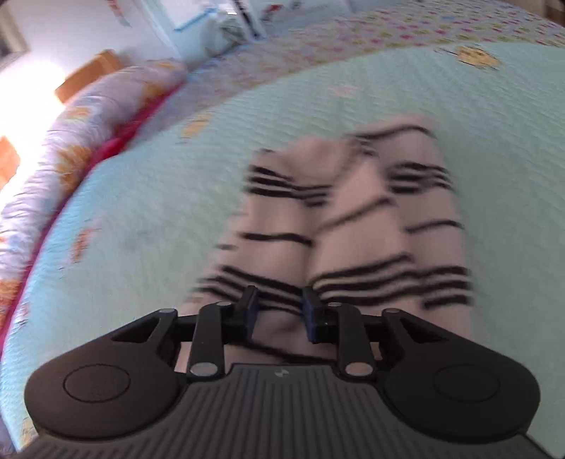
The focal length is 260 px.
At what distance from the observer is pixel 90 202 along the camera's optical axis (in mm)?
625

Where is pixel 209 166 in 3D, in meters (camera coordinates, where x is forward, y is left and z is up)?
(0.380, 0.112, 0.098)

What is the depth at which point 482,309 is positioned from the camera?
0.387 ft

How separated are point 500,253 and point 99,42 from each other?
2.16 metres

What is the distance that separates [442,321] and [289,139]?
277 mm

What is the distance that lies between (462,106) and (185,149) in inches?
19.02

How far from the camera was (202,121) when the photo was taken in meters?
0.55

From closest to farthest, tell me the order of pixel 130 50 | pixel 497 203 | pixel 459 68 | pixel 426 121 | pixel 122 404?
pixel 122 404, pixel 497 203, pixel 426 121, pixel 459 68, pixel 130 50

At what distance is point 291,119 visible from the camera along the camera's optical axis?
0.36m

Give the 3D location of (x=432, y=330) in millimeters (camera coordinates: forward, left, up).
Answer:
(67, -45, -30)

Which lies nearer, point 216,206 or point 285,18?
point 216,206

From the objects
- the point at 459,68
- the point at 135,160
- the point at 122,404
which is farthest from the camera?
the point at 135,160

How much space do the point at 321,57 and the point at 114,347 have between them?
25.69 inches

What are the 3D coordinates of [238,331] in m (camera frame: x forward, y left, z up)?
(0.080, 0.015, -0.032)

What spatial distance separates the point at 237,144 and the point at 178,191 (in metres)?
0.12

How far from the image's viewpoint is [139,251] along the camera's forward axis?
1.098 ft

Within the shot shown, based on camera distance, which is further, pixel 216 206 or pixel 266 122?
pixel 266 122

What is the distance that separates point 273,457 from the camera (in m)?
0.04

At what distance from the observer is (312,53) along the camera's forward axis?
579mm

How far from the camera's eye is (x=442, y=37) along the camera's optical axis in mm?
374

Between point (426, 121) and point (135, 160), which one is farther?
point (135, 160)

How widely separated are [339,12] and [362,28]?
1.26 meters

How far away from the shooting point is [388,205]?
14.9 cm
